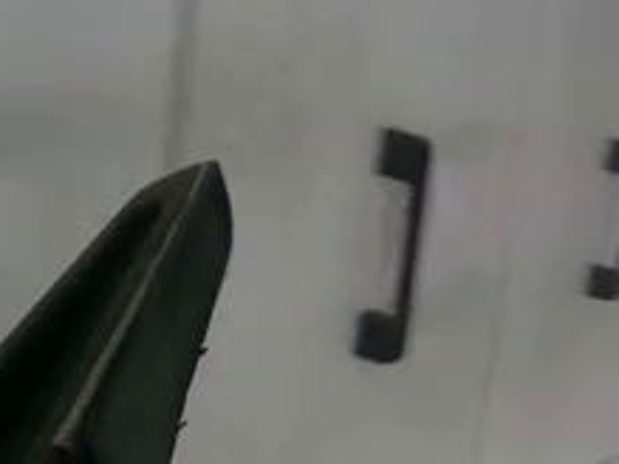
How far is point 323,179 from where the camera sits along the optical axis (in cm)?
33.3

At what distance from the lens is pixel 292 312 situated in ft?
1.092

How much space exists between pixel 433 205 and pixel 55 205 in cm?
16.5

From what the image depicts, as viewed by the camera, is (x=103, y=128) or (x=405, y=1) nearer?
(x=103, y=128)

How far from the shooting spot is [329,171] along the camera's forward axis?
333 mm

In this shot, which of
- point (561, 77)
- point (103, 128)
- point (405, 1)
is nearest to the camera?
point (103, 128)

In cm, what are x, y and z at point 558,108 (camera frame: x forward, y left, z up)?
(43.9, -12.2, 6.1)

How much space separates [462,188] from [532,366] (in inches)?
4.86

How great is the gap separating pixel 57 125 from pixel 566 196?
0.278 meters

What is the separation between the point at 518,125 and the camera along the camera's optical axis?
0.414m

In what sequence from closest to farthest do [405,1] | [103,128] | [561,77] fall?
[103,128] < [405,1] < [561,77]

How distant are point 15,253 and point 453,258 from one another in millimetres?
194

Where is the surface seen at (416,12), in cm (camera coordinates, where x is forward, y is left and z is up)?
(35.2, -4.1, 8.4)

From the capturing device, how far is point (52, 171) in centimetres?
26.0

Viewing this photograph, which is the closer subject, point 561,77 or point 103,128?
point 103,128

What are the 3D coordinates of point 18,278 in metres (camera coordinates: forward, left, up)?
(0.260, 0.074, -0.012)

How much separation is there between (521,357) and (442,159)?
12.8cm

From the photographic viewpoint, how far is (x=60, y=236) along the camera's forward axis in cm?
26.6

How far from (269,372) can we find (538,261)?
0.178 meters

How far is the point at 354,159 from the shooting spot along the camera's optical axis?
34.2 cm

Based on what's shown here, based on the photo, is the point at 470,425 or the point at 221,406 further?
the point at 470,425

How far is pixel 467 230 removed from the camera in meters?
0.401

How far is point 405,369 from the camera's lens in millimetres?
386
